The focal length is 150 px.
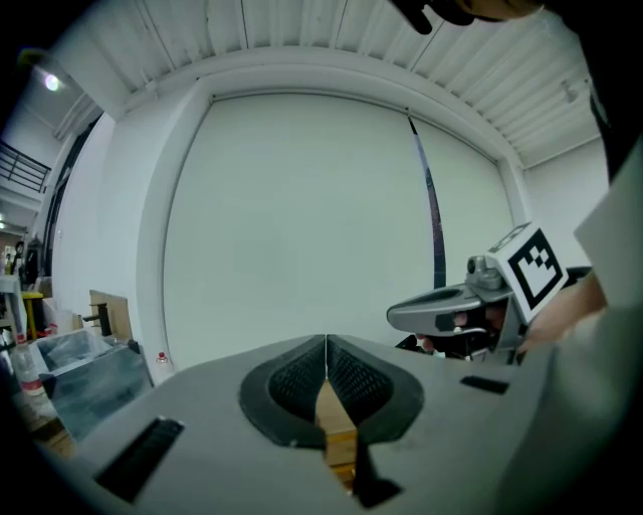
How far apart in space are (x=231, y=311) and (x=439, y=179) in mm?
1711

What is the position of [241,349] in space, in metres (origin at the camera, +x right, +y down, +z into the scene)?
(-0.439, 0.487, 0.672)

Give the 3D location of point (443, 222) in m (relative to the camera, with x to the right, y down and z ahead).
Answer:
(0.882, -0.261, 0.934)

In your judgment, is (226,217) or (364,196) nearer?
(226,217)

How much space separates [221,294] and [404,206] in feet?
3.923

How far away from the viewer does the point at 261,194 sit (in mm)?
761

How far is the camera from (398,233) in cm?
86.9

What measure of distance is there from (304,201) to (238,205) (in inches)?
14.45

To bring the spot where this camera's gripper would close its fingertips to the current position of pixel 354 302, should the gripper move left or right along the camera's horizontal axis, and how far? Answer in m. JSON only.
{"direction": "right", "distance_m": 0.154}

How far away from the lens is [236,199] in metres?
0.737

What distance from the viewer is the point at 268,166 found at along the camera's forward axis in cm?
78.0

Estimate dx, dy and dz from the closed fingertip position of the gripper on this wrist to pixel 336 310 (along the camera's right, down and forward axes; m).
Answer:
(0.054, 0.225, 0.666)

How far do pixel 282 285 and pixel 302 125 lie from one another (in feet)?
3.479

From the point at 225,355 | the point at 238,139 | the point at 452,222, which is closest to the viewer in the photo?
the point at 225,355

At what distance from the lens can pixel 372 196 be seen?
0.860 m

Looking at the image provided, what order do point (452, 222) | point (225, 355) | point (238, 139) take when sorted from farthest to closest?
point (452, 222), point (238, 139), point (225, 355)

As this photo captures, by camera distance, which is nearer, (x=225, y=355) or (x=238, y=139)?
(x=225, y=355)

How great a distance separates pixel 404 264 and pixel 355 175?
2.047ft

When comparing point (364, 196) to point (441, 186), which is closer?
point (364, 196)

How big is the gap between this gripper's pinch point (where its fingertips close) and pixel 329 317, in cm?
70.8

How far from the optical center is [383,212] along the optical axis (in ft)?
2.833

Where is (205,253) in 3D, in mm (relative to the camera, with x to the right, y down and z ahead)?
(-634, -22, 684)

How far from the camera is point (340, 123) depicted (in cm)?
88.2

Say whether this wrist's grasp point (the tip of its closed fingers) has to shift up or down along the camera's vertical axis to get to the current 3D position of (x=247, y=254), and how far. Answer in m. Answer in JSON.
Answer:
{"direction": "up", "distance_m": 0.069}

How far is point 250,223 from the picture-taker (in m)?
0.740

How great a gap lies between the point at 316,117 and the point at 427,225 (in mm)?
1109

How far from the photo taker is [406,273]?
2.816ft
